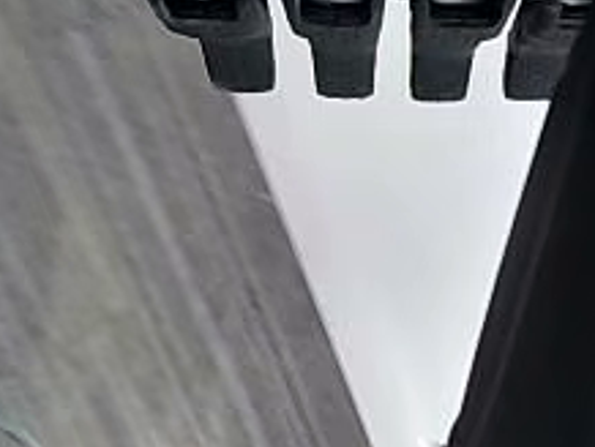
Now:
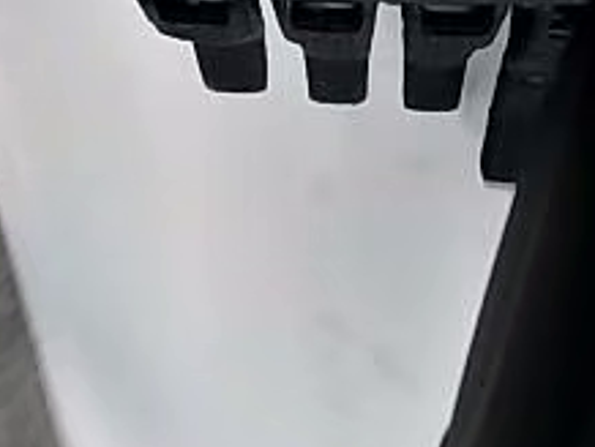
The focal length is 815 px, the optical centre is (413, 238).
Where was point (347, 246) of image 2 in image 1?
out of view
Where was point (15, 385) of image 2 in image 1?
[316, 364]
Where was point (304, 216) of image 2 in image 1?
out of view
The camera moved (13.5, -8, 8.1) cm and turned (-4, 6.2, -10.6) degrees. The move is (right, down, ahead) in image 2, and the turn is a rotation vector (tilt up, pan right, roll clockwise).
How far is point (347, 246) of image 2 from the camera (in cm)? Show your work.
Match in image 1: out of view, so can't triangulate
Depth by eye ≈ 26.5 cm
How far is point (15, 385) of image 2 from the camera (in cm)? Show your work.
Match in image 1: (316, 364)
Lens distortion: small
Without the rotation = (316, 364) rotated by (4, -6.2, 10.6) degrees = (210, 280)
Parallax in x = 210 - 15 = 195 px
Pixels from centre = 210 - 413 = -203 px
Depth = (focal length * move right - pixels from centre * move ahead) / parallax = (815 * 13.5 - (-203) * 8.1) / 195 = (11002.5 - (-1644.3)) / 195 = 12646.8 / 195 = 64.9 cm
